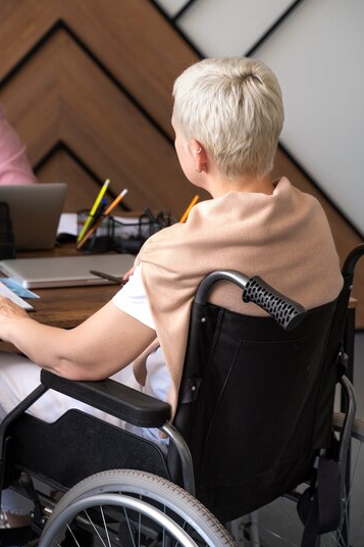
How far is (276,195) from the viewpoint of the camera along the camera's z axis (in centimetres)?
155

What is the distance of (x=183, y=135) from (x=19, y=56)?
8.73 ft

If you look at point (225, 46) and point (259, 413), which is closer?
point (259, 413)

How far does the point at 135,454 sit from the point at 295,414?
0.93ft

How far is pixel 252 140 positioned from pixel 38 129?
275cm

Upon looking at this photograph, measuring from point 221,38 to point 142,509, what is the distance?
3263mm

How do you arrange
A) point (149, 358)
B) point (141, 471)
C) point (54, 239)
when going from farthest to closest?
point (54, 239)
point (149, 358)
point (141, 471)

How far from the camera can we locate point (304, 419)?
1705 mm

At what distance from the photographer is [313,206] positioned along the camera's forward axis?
164 centimetres

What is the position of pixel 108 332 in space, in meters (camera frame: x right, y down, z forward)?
(-0.12, 0.10, 1.56)

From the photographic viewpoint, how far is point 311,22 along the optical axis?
437 centimetres

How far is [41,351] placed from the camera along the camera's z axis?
5.46 ft

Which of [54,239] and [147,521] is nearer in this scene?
[147,521]

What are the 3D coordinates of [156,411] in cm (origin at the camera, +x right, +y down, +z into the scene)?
(-4, 21, 146)

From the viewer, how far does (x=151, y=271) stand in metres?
1.49

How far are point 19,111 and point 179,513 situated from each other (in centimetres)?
302

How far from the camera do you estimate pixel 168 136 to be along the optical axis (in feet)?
14.2

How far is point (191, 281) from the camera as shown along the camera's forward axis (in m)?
1.47

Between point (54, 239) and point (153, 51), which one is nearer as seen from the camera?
point (54, 239)

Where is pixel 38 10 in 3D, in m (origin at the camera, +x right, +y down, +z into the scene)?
(-0.62, -1.12, 4.06)

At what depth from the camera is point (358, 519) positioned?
2.72 meters

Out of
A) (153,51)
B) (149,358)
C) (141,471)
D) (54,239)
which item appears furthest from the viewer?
(153,51)

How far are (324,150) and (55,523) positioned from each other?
10.7ft
